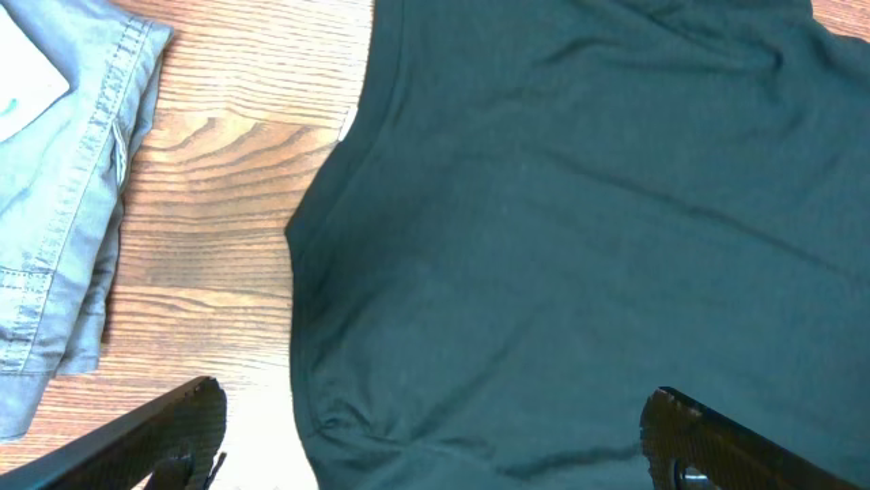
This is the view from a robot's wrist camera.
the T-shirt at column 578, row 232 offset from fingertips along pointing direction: 25.3 cm
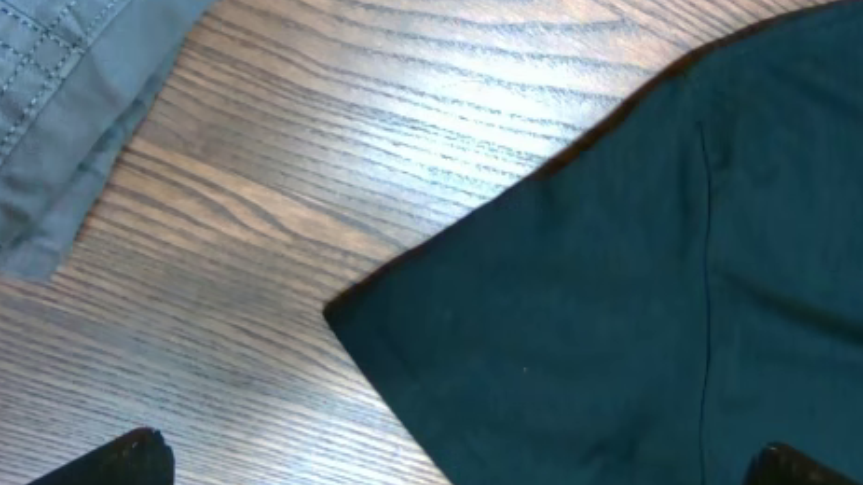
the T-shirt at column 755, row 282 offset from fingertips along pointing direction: 18.2 cm
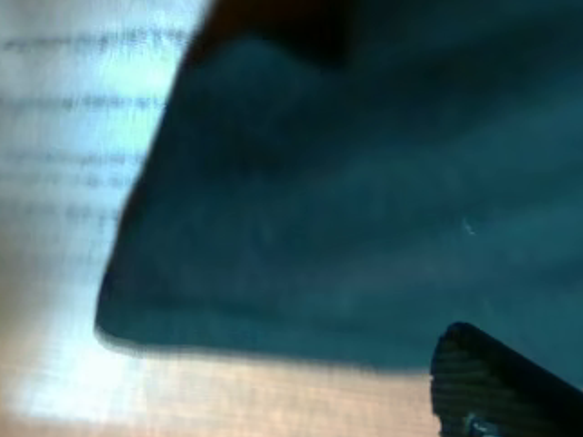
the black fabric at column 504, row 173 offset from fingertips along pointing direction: 3.6 cm
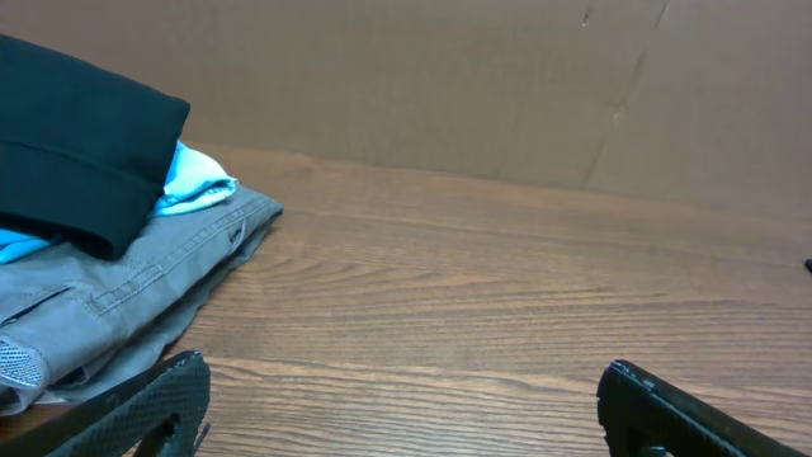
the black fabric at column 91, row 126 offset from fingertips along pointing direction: 21.5 cm
